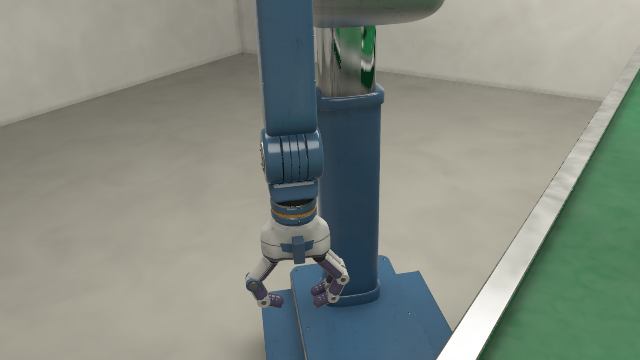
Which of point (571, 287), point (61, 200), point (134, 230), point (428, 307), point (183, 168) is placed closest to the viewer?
point (571, 287)

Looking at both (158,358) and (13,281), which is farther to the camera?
(13,281)

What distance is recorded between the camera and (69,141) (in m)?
3.39

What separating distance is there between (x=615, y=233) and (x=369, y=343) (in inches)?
28.75

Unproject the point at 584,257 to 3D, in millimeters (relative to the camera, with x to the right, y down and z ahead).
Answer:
(358, 105, 687)

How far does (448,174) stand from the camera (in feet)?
8.94

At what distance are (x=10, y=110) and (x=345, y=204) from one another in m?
3.45

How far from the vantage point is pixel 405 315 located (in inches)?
54.68

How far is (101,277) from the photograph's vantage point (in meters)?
2.04

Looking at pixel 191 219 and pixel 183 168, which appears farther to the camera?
pixel 183 168

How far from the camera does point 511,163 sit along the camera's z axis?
2.81 meters

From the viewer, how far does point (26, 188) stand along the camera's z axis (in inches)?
109.68

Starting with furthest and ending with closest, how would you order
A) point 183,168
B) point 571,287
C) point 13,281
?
point 183,168 → point 13,281 → point 571,287

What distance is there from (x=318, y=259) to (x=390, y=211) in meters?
1.76

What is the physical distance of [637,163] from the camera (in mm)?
931

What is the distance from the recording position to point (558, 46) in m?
3.67

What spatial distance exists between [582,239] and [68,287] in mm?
1893

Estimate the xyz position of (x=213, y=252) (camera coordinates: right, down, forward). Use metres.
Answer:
(-0.455, 0.309, 2.165)

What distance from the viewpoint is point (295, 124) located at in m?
0.58

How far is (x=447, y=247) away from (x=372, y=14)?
57.01 inches

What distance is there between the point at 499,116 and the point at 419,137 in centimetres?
67.8

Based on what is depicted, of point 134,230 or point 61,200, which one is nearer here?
point 134,230

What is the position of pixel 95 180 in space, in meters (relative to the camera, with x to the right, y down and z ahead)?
(-1.257, 0.003, 2.839)
